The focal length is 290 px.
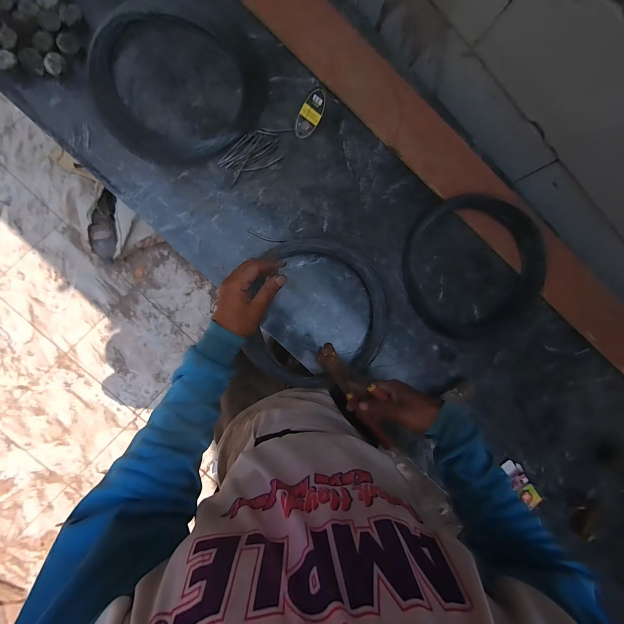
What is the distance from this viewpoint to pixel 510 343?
2.112 ft

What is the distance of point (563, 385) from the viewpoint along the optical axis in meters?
0.669

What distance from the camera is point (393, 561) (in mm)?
221

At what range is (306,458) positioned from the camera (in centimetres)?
34.9

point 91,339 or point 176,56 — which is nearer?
point 176,56

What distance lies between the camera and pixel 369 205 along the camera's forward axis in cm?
60.9

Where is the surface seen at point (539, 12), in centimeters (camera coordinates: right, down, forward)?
(38.0, -50.0, 48.7)

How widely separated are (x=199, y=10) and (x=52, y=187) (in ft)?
3.546

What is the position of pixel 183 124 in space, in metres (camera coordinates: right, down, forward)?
(-0.248, -0.362, 0.565)

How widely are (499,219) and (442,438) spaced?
44.8cm

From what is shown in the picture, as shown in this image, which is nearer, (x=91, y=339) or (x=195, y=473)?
(x=195, y=473)

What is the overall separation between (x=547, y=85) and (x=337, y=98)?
399 mm

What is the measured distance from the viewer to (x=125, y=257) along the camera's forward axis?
127.9 cm

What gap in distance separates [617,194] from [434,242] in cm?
38.4

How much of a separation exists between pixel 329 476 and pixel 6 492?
160.2 centimetres

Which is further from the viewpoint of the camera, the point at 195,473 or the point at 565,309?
the point at 565,309

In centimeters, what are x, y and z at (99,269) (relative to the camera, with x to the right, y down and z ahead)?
(-91.1, -18.4, 125.2)

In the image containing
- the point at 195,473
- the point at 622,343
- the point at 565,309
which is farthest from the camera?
the point at 622,343

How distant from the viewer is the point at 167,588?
0.727ft

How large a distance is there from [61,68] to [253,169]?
0.380m

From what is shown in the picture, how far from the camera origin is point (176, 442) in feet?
1.183

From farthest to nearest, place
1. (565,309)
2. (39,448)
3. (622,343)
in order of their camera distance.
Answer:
(39,448), (622,343), (565,309)

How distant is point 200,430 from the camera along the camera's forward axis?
0.380 metres
